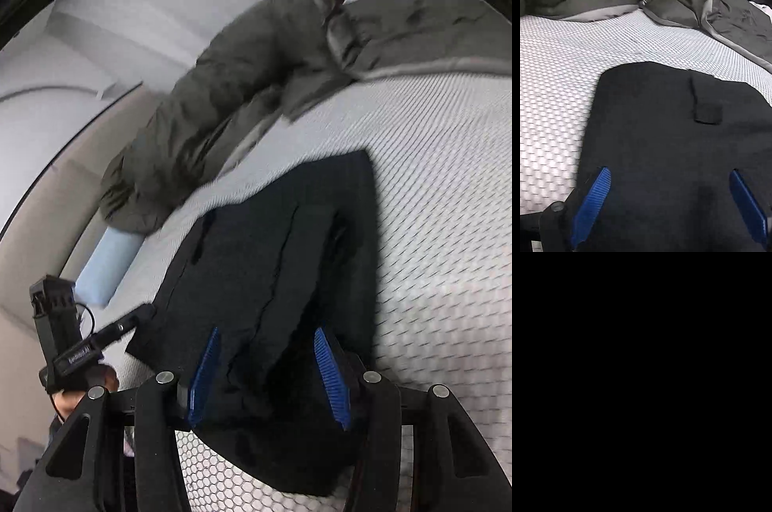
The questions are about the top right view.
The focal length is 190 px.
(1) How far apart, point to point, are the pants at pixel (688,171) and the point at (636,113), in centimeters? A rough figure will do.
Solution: Around 9cm, point to point.
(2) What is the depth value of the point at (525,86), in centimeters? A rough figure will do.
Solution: 23cm from the camera.
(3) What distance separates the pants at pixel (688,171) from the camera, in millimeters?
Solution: Depth: 178mm.
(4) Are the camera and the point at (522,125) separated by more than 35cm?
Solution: No.
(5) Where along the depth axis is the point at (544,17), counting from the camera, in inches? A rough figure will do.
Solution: Roughly 15in.
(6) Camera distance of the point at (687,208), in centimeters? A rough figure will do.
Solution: Estimated at 15cm.
